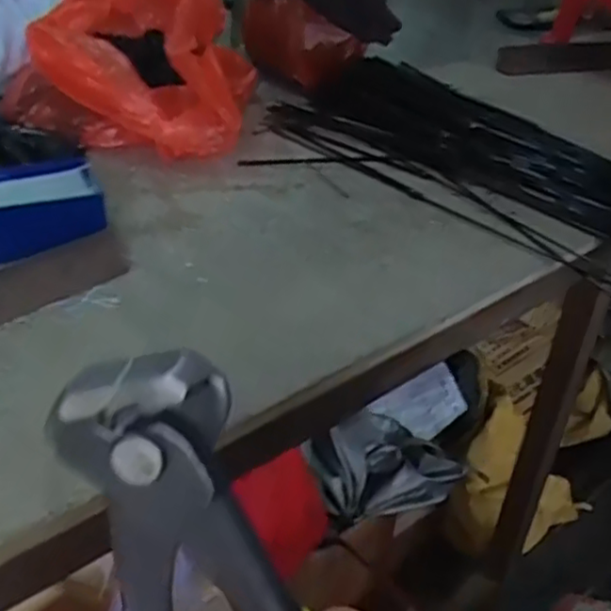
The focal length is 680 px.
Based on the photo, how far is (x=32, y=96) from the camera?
29.71 inches

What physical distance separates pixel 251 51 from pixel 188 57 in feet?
1.191

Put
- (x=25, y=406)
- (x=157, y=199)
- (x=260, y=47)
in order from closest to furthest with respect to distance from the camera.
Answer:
1. (x=25, y=406)
2. (x=157, y=199)
3. (x=260, y=47)

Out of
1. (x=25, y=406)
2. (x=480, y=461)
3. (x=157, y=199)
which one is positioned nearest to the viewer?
(x=25, y=406)

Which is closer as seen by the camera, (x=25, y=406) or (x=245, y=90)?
(x=25, y=406)

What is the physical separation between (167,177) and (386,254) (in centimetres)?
27.1

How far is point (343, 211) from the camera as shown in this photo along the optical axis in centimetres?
64.7

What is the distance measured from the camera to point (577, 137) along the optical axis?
781mm

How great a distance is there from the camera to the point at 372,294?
0.515 metres

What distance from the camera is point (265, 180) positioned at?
2.339ft

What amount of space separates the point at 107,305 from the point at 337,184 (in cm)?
30.6

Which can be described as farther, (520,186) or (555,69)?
(555,69)

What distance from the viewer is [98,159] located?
0.724 metres

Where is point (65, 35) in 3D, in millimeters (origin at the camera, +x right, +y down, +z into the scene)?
(-252, -284, 708)

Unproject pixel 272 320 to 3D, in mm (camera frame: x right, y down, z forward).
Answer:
(-24, 11, 495)

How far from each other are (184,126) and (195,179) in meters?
0.062

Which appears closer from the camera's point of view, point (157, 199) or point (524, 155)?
point (157, 199)

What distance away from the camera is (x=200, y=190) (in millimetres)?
669

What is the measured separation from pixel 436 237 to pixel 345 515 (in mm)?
579

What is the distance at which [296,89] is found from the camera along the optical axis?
3.268 ft

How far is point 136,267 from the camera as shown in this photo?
0.532 meters

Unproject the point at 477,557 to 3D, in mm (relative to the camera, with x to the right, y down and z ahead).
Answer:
(288, 422, 1147)

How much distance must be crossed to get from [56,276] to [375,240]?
26.5cm
